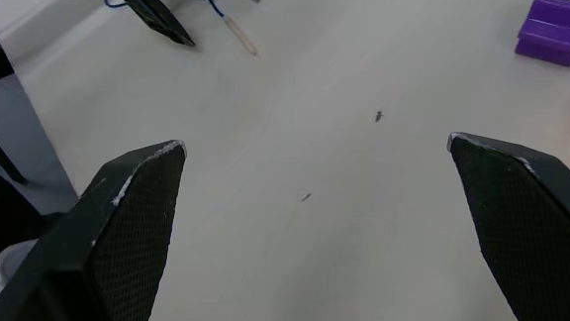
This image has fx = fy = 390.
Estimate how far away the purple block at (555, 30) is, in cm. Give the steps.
Actual span ≈ 3.2 cm
Endpoints: (548, 60), (564, 0)
Span in the image = √((564 − 548)² + (60 − 0)²) = 62 px
Distance from the camera = focal length × actual span ÷ span in the image = 390 × 3.2 ÷ 62 = 20.1 cm
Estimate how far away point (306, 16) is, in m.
0.28
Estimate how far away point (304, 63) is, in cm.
25.4
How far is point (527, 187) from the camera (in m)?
0.07
